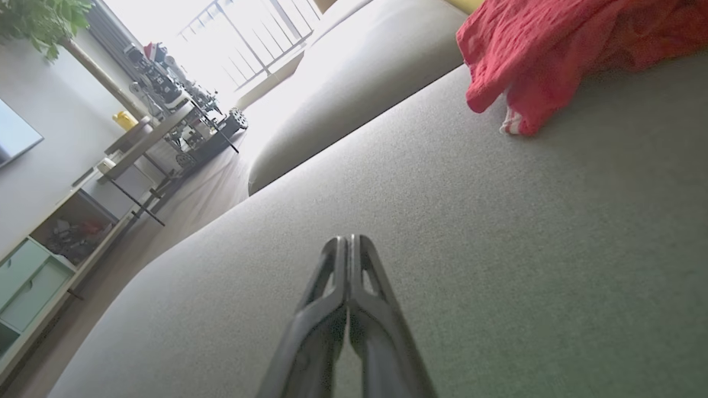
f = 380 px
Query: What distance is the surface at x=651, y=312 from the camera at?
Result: As far as I can tell, the surface at x=651, y=312 is 156mm from the camera.
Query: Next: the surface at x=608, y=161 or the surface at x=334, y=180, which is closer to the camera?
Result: Of the two, the surface at x=608, y=161 and the surface at x=334, y=180, the one nearest the camera is the surface at x=608, y=161.
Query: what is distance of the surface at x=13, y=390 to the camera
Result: The camera's distance to the surface at x=13, y=390 comes out to 1786mm.
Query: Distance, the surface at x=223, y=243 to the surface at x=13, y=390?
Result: Measured in 3D, the distance from the surface at x=223, y=243 to the surface at x=13, y=390 is 2277mm.
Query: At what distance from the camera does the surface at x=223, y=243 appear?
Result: The image puts the surface at x=223, y=243 at a depth of 459mm.
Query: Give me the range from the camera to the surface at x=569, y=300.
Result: The range from the camera to the surface at x=569, y=300 is 177mm.
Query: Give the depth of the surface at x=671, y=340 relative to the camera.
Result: The surface at x=671, y=340 is at a depth of 146mm.
